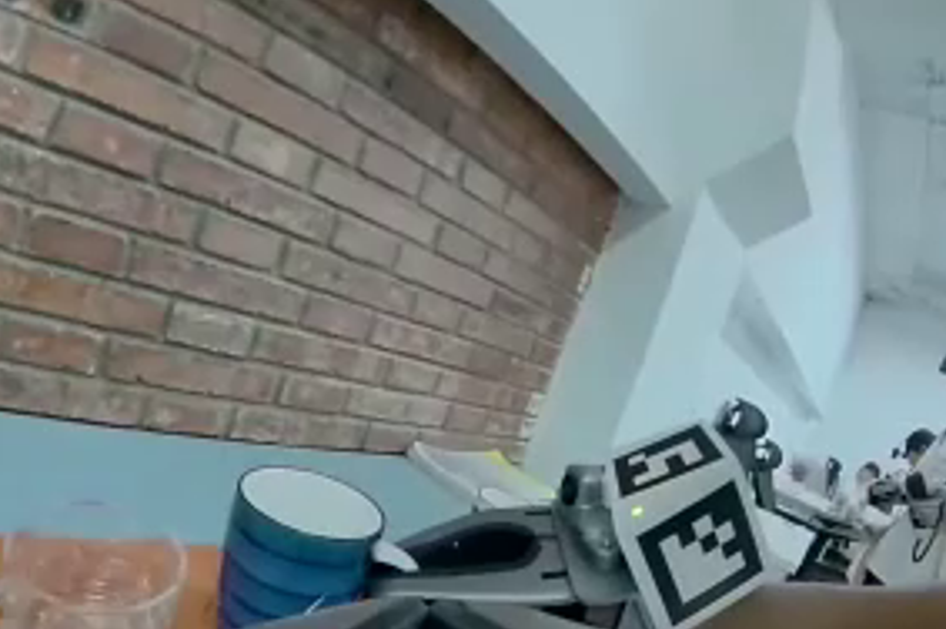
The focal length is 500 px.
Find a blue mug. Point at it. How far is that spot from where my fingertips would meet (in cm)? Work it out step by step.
Where the fingertips would meet: pixel (449, 591), depth ≈ 11.0 cm
Blue mug: pixel (305, 533), depth ≈ 20.8 cm
Ahead = object depth - fingertip depth = 20.8 - 11.0 = 9.8 cm
Right of the fingertips ≈ -5.5 cm
Down from the fingertips ≈ 2.2 cm
Straight-line distance = sqrt(ahead^2 + right^2 + down^2) = sqrt(9.8^2 + (-5.5)^2 + 2.2^2) = 11.5 cm
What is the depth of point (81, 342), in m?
0.512
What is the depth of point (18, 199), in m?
0.426
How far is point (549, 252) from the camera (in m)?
0.981
